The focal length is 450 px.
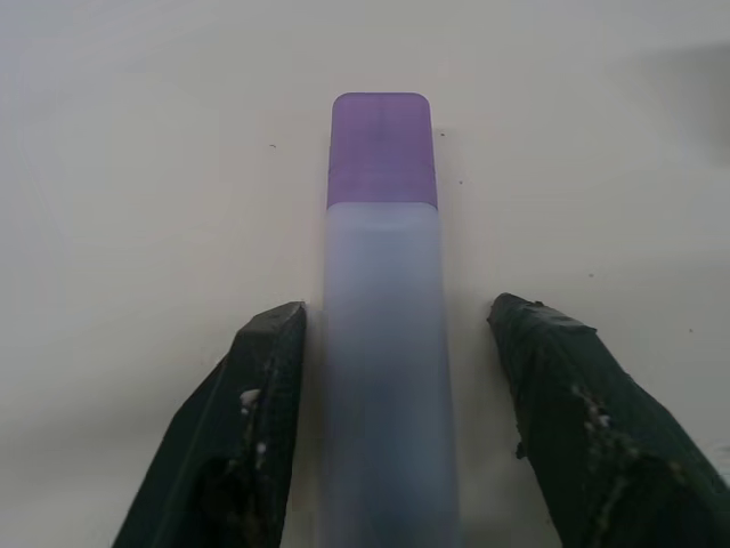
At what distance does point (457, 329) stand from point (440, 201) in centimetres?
3.4

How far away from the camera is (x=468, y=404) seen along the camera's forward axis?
0.093m

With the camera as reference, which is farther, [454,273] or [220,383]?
[454,273]

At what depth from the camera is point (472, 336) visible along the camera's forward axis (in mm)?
101

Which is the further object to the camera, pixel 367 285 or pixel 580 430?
pixel 367 285

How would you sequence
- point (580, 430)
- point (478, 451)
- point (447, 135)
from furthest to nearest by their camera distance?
point (447, 135) > point (478, 451) > point (580, 430)

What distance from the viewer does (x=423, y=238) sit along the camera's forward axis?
3.79 inches

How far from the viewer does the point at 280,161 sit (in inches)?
4.84

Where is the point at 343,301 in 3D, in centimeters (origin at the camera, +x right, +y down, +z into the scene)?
(-0.5, 0.5, 9.5)

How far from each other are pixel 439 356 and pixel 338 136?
5.6cm

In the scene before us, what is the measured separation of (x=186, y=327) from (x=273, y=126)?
62mm

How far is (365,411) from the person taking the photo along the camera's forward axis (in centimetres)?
8.2

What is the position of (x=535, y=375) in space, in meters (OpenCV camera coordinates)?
(0.029, 0.017, 0.077)

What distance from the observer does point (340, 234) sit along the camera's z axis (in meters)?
0.100

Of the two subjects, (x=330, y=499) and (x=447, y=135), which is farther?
(x=447, y=135)

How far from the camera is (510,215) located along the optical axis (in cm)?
11.4

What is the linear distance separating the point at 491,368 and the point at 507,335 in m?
0.010

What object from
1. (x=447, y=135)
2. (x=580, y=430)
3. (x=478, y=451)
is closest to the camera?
(x=580, y=430)

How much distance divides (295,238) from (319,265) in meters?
0.010

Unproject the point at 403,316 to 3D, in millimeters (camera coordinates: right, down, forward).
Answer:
(7, 8, 90)

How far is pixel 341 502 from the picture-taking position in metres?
0.078

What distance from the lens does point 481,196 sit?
116 mm
